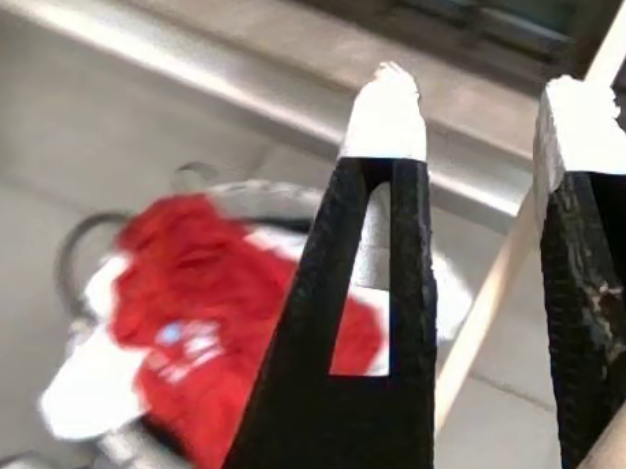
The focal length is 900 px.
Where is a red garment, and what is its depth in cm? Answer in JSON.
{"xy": [203, 285], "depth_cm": 98.0}
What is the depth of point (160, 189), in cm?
141.2
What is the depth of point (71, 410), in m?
0.937
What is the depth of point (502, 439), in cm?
129.6
